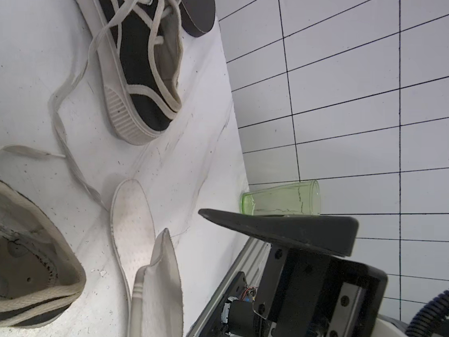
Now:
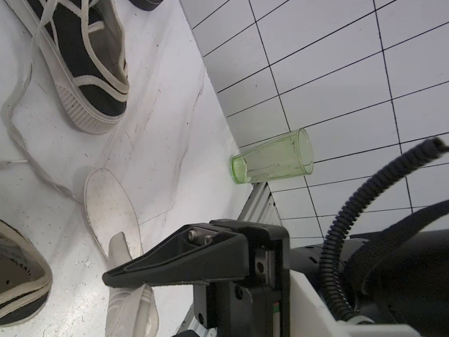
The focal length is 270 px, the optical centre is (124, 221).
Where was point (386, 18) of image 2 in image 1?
[408, 97]
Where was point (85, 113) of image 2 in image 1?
[130, 121]
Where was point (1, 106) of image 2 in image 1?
[50, 95]
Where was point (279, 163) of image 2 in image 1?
[289, 209]
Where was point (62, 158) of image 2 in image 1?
[97, 161]
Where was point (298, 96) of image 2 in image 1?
[314, 149]
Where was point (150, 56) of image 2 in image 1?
[189, 80]
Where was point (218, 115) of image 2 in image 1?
[237, 150]
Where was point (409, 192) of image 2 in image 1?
[400, 260]
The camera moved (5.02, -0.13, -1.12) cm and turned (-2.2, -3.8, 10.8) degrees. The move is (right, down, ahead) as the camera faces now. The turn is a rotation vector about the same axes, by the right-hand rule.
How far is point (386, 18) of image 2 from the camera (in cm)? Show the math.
In image 1: (408, 97)
Lens distortion: small, but non-square pixels can throw off triangulation
Estimated depth ≈ 44.0 cm
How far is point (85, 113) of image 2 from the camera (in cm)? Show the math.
In image 1: (130, 121)
Lens distortion: small, but non-square pixels can throw off triangulation
Estimated depth ≈ 31.0 cm
